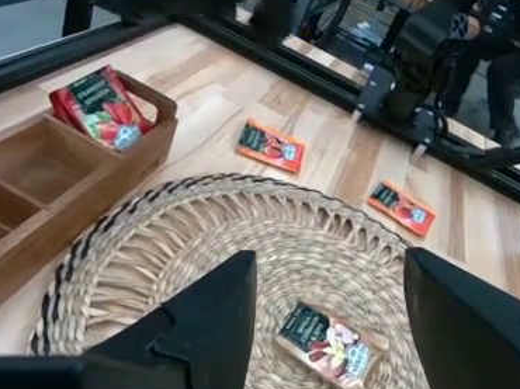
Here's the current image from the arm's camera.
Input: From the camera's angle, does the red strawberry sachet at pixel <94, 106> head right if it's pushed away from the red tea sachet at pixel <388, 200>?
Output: no
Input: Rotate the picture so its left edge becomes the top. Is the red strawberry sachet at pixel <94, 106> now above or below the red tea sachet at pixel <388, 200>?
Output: above
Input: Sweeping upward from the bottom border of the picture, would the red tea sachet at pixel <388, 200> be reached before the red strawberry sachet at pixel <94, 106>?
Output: yes
